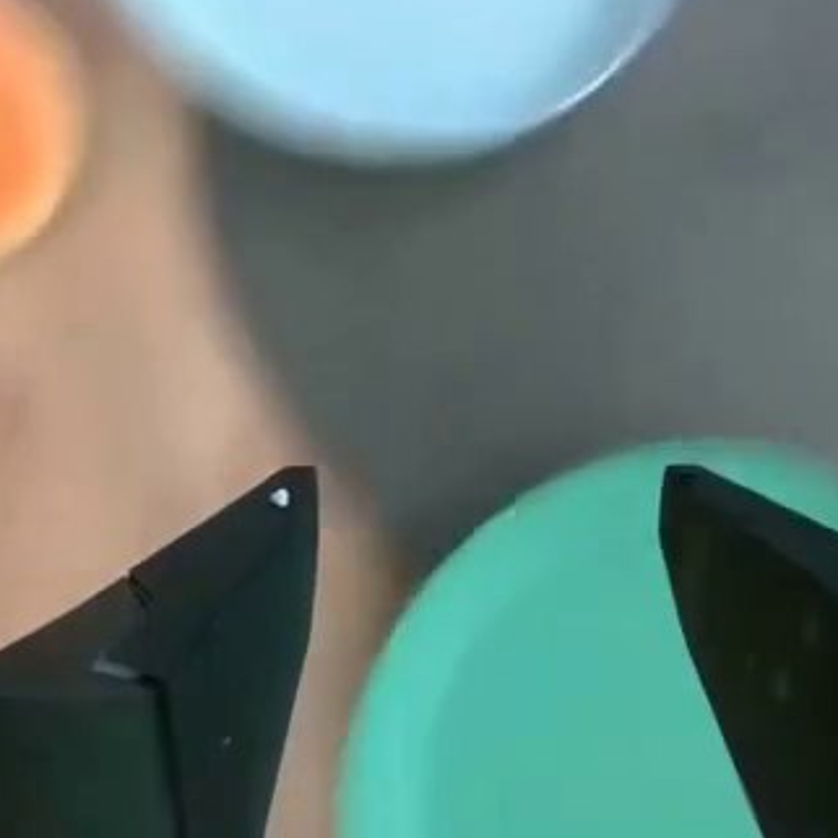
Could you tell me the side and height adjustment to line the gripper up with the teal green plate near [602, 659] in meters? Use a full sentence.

The alignment correction needed for the teal green plate near [602, 659] in the gripper frame is 0.042 m to the right and 0.118 m down.

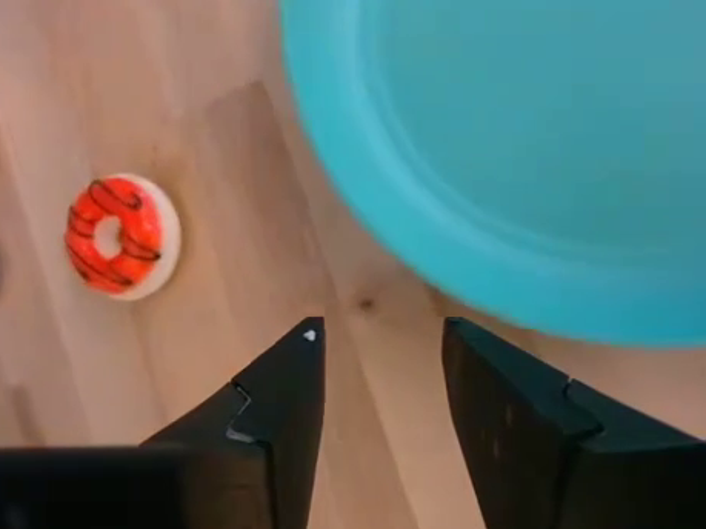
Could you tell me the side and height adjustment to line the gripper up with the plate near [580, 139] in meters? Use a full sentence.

The alignment correction needed for the plate near [580, 139] in the gripper frame is 0.060 m to the right and 0.037 m up.

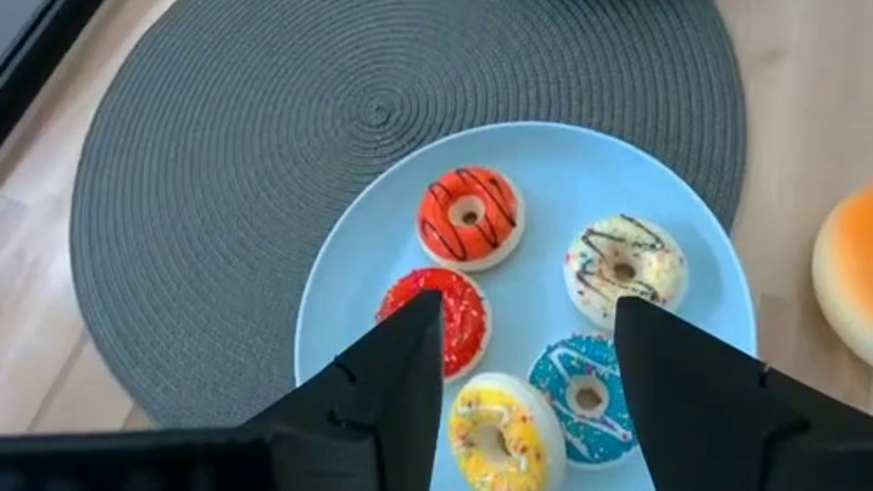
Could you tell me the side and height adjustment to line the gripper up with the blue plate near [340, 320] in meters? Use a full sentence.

The alignment correction needed for the blue plate near [340, 320] in the gripper frame is 0.075 m to the left and 0.074 m down.

